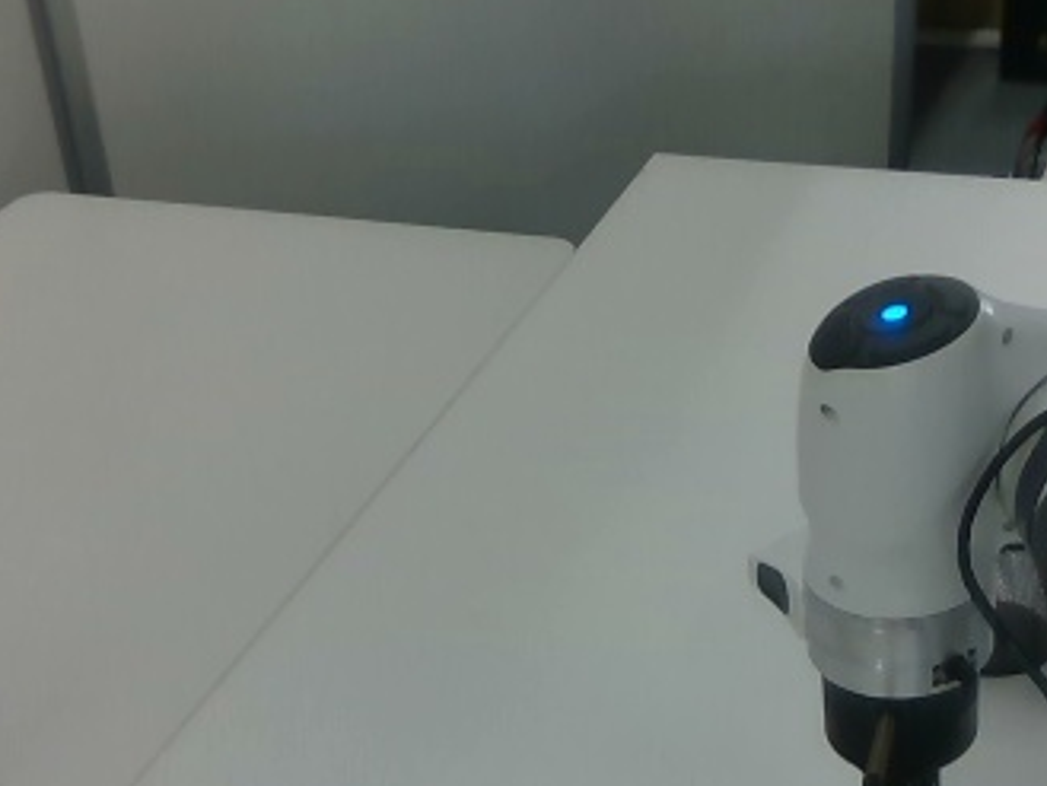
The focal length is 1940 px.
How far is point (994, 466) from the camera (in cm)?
83.7
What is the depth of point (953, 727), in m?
0.914
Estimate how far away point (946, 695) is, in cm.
90.5
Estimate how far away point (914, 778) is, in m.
0.925
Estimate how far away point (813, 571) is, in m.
0.876
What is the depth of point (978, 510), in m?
0.836
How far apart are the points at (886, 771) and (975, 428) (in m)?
0.189
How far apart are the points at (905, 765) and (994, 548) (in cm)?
11.5
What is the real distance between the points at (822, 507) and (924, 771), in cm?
15.7
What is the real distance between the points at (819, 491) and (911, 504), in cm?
4.1
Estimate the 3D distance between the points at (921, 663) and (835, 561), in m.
0.062
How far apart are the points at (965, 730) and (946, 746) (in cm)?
1.4
